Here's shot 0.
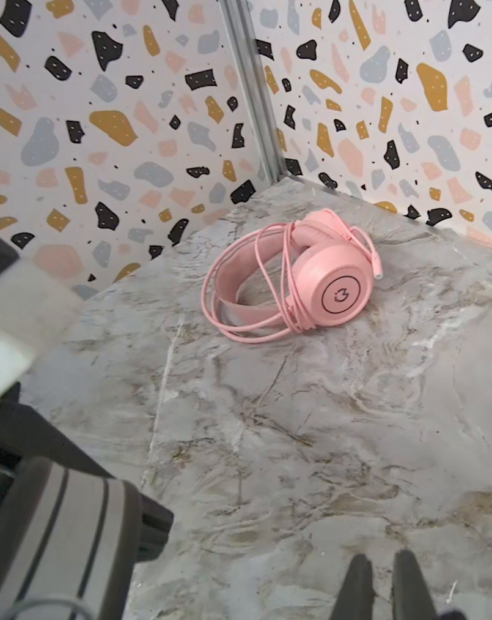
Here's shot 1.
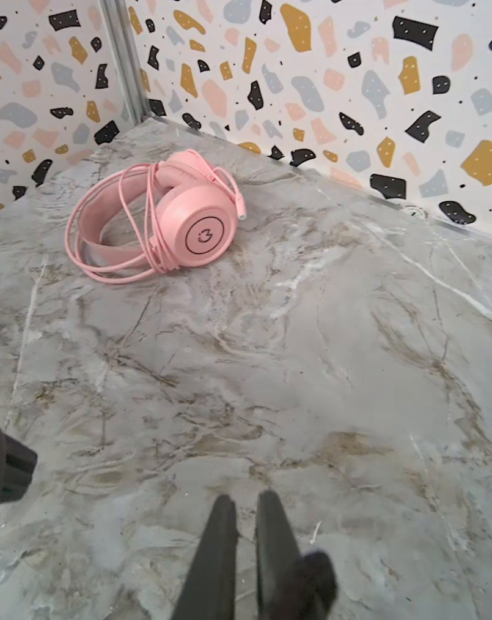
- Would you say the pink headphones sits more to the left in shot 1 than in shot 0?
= yes
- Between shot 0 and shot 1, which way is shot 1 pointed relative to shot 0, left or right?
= right
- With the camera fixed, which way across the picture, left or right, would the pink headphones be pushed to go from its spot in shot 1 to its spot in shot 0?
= right
